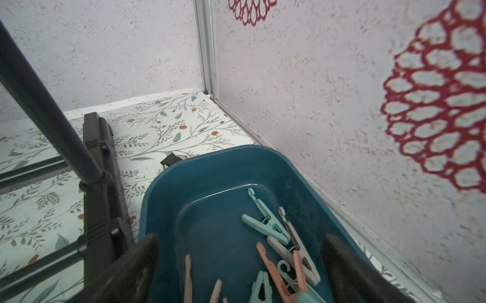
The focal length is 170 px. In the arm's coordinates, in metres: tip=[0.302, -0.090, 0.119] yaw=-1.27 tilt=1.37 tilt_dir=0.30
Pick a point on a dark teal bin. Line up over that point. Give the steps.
Dark teal bin: pixel (196, 199)
Spot straight below the gripper: (243, 299)
Error right in the image ≈ -0.064 m
Error up in the image ≈ 0.098 m
Image right, in the arm's axes = (cos(yaw), sin(yaw)) = (cos(-1.27), sin(-1.27)) = (0.296, -0.955)
Image up, in the arm's axes = (-sin(yaw), cos(yaw)) = (0.955, 0.296)
Move = error right * image right + error up * image up = -0.064 * (0.296, -0.955) + 0.098 * (0.955, 0.296) = (0.075, 0.090) m
Target = tip + move = (0.302, -0.090) + (0.075, 0.090) = (0.377, 0.000) m
Length of the move = sqrt(0.075^2 + 0.090^2) = 0.117 m
Lined up to begin with (within 0.02 m)? 0.117 >= 0.02, so no
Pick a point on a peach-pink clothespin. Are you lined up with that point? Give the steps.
Peach-pink clothespin: pixel (274, 273)
Spot straight below the gripper: (243, 299)
Error right in the image ≈ 0.031 m
Error up in the image ≈ 0.018 m
Image right, in the arm's axes = (cos(yaw), sin(yaw)) = (cos(-1.27), sin(-1.27)) = (0.296, -0.955)
Image up, in the arm's axes = (-sin(yaw), cos(yaw)) = (0.955, 0.296)
Move = error right * image right + error up * image up = 0.031 * (0.296, -0.955) + 0.018 * (0.955, 0.296) = (0.026, -0.024) m
Target = tip + move = (0.302, -0.090) + (0.026, -0.024) = (0.328, -0.114) m
Length of the move = sqrt(0.026^2 + (-0.024)^2) = 0.035 m
Lined up (within 0.02 m)? 0.035 >= 0.02, so no
